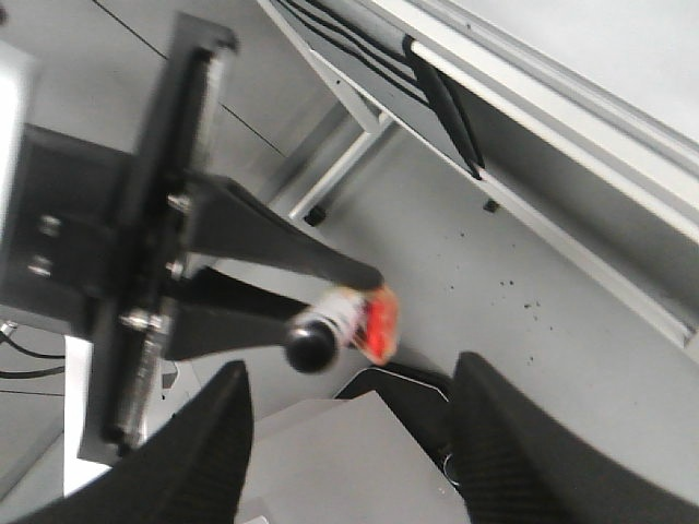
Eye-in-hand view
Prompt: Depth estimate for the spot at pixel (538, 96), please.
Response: Close to 338 mm.

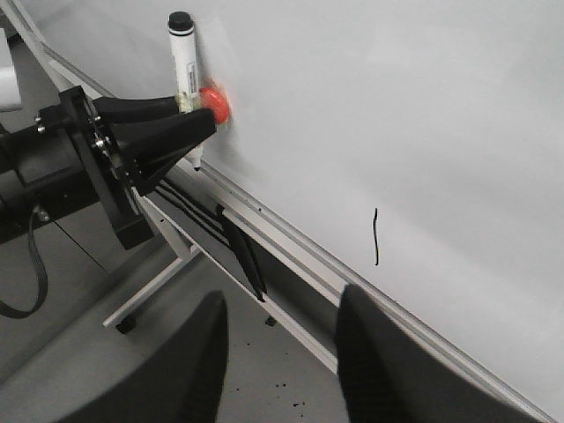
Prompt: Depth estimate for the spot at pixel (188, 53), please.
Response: Close to 278 mm.

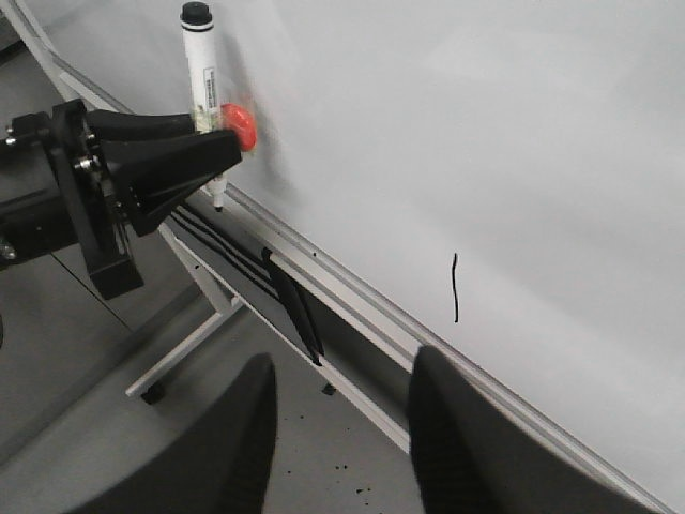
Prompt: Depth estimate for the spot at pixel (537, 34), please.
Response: Close to 152 mm.

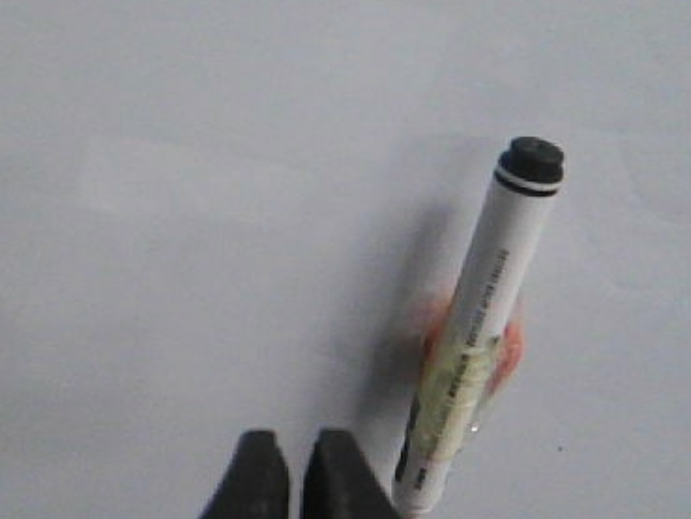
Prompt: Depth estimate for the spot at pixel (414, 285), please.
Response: Close to 254 mm.

